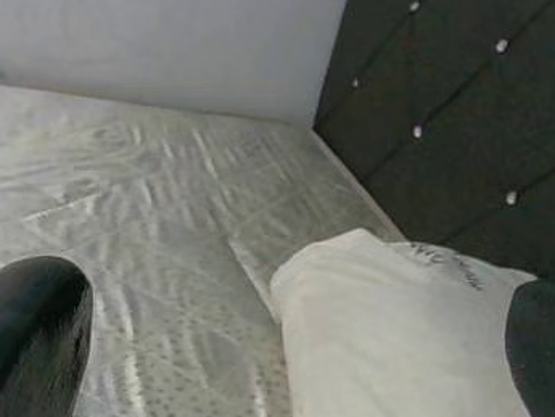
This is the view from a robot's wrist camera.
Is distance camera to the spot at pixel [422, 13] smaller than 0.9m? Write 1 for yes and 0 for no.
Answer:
0
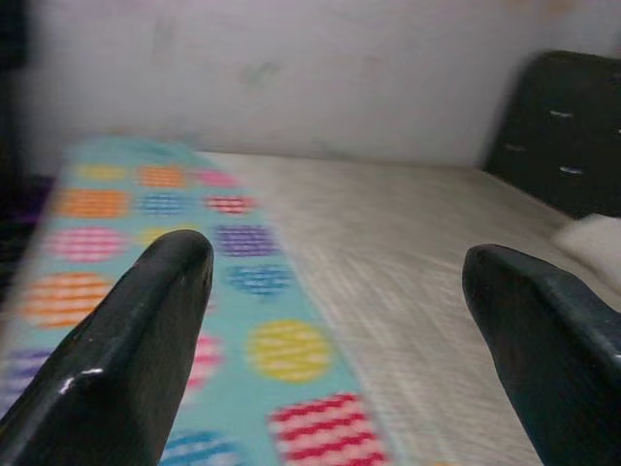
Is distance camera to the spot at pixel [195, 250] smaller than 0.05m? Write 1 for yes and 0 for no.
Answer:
0
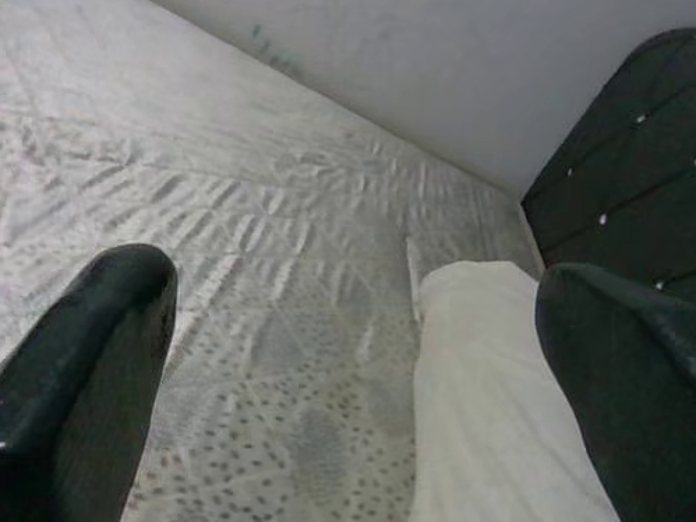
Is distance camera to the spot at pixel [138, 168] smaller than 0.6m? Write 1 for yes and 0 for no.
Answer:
0
